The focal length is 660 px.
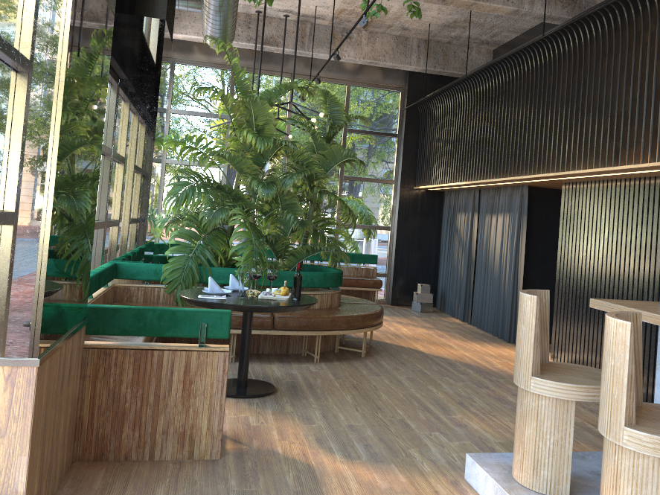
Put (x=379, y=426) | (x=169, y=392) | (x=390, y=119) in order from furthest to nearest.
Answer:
(x=390, y=119), (x=379, y=426), (x=169, y=392)

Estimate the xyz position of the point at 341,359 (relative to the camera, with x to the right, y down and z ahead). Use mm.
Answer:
(122, 1131, 6804)

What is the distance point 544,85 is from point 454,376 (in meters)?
3.22

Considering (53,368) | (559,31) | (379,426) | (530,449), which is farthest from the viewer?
(559,31)

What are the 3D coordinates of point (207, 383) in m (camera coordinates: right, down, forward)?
(-0.69, 0.77, 3.92)

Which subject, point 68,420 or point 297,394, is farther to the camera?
point 297,394

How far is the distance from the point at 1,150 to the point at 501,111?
6.41 metres

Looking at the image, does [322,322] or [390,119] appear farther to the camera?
[390,119]

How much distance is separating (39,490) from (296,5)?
25.7 ft

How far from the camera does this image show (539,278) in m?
8.47

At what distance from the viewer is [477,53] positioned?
10.7 meters

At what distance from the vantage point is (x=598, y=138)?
5.83 meters

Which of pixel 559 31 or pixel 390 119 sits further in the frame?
pixel 390 119

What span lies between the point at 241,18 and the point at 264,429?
7294mm

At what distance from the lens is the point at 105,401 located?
151 inches

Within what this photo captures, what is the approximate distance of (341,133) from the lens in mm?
11267

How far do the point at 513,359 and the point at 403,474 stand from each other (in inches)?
151

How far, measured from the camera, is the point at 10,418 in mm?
2793

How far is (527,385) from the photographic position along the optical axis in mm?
3332

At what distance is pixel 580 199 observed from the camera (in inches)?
275

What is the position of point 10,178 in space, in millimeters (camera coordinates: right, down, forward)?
(-1269, -281, 2736)

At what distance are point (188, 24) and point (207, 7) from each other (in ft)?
10.4

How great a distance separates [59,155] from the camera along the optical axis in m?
2.79
